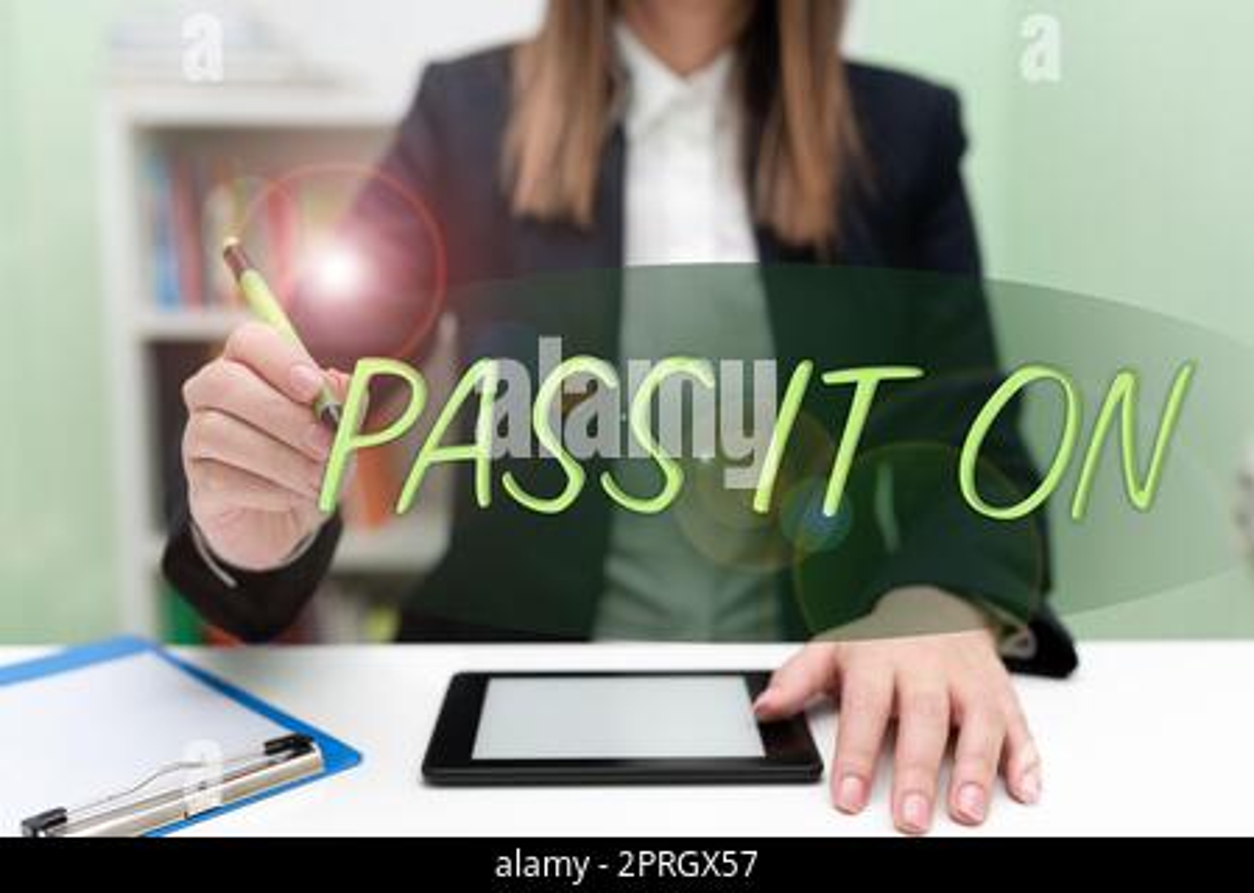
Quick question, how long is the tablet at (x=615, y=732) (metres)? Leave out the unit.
0.173
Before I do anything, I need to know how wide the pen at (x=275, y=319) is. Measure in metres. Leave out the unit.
0.009
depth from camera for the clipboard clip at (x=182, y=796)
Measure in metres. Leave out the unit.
0.752
